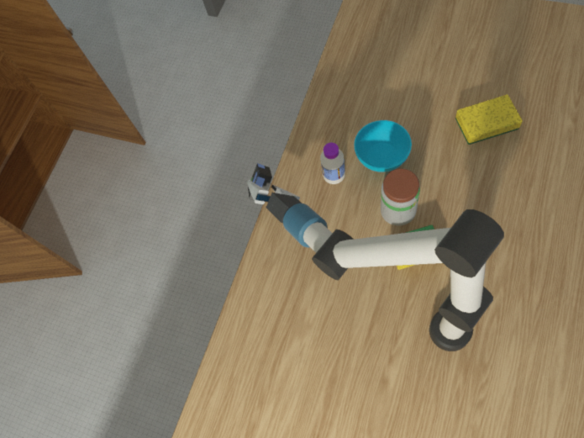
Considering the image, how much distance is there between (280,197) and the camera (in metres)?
0.974

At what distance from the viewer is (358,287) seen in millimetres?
1041

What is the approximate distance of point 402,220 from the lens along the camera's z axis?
1055mm

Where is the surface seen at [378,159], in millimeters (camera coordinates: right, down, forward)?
(182, -125, 1146)

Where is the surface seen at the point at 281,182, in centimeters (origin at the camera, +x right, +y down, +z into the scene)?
(-2.1, -7.7, 115.8)

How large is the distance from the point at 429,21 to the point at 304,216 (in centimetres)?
66.1

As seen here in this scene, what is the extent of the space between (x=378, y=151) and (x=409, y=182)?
7.21 inches

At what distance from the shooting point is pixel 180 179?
6.403ft

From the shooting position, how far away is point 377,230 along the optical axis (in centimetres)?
108.4

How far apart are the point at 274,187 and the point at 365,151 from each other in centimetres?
22.0

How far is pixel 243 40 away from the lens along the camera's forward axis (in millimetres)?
2179

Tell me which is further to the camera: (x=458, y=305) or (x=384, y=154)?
(x=384, y=154)

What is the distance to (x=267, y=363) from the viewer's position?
1.005 metres

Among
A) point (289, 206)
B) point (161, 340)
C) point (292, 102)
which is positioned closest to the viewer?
point (289, 206)

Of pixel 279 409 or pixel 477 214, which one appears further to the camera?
pixel 279 409

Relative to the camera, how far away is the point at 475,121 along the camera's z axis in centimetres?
112.2

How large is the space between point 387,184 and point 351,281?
200 millimetres
